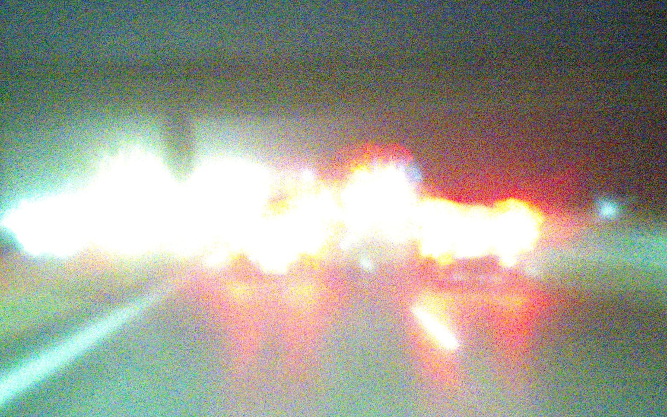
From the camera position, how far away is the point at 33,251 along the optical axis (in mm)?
18766

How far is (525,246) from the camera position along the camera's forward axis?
82.2 feet

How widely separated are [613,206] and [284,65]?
45703mm

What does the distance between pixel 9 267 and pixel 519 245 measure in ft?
35.4

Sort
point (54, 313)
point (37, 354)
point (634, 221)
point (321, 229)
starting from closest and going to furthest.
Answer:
point (37, 354)
point (54, 313)
point (321, 229)
point (634, 221)

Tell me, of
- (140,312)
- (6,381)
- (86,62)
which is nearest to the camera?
(6,381)

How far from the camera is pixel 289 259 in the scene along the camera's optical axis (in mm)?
27592

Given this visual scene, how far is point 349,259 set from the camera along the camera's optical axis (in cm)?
2775

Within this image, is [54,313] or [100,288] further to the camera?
[100,288]

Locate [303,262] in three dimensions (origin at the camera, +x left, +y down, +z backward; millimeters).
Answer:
(568, 996, -27621)

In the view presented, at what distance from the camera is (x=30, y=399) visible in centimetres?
1119

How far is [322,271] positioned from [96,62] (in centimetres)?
2755

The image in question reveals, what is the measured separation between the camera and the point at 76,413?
10287mm

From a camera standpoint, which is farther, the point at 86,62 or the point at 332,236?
the point at 86,62

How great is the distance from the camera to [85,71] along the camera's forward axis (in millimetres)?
53275

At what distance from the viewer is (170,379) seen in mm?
12238

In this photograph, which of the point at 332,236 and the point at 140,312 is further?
the point at 332,236

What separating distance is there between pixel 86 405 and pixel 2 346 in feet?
13.0

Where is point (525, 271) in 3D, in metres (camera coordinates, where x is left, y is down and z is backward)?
(-3.24, 1.05, -25.07)

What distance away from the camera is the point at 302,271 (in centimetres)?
2761

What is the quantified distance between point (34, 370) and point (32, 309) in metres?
4.41

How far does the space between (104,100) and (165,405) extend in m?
45.6

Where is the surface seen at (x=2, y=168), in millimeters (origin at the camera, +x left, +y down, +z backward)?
(4640, -560, -20707)
